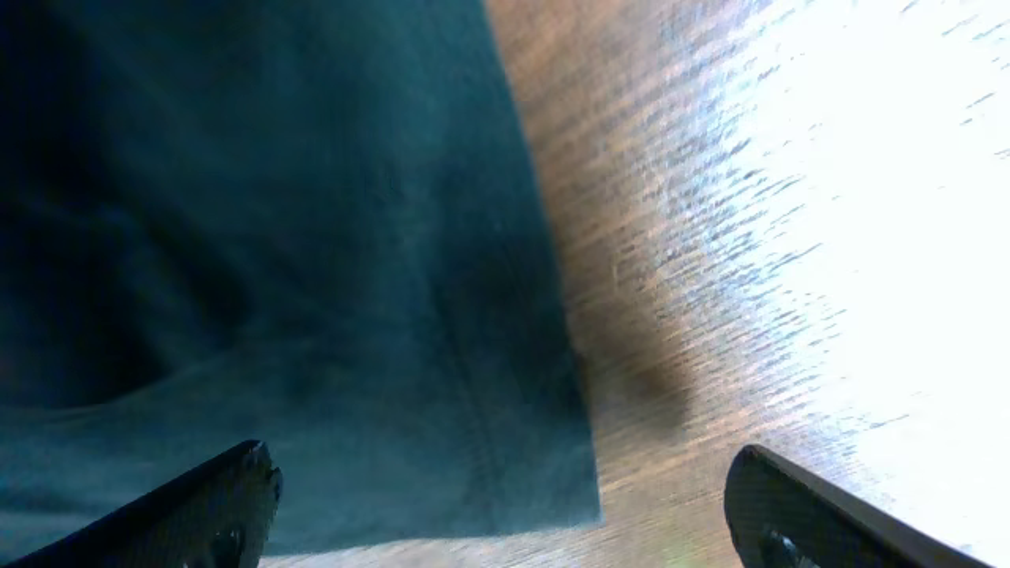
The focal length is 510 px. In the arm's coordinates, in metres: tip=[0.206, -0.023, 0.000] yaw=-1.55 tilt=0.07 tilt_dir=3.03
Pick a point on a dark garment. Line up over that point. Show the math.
Dark garment: pixel (278, 278)
Where the gripper would land: (500, 416)
Gap right in the image: about -0.040 m
Gap up in the image: about 0.032 m
Image right, in the arm's axes = (cos(yaw), sin(yaw)) = (cos(-1.55), sin(-1.55)) = (0.021, -1.000)
Image up, in the arm's axes = (-sin(yaw), cos(yaw)) = (1.000, 0.021)
Move = gap right * image right + gap up * image up = -0.040 * (0.021, -1.000) + 0.032 * (1.000, 0.021) = (0.031, 0.041) m
Target = tip + move = (0.206, -0.023) + (0.031, 0.041) = (0.237, 0.018) m
Distance to move = sqrt(0.031^2 + 0.041^2) = 0.051 m
Already lined up (within 0.02 m)? 0.051 >= 0.02, so no
